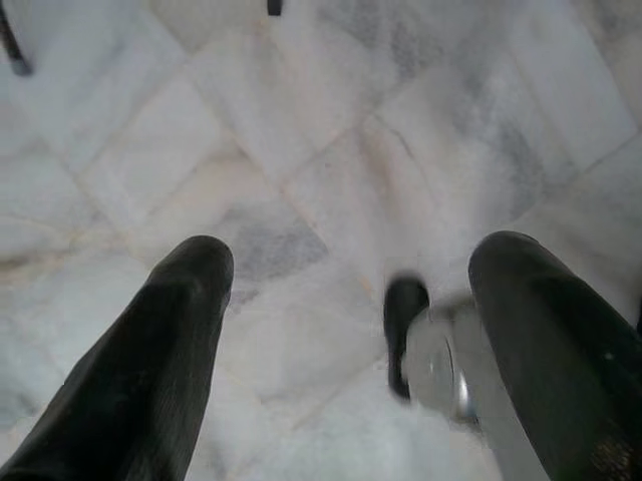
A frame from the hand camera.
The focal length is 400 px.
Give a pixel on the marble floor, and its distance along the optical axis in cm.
(300, 150), 64.6 cm
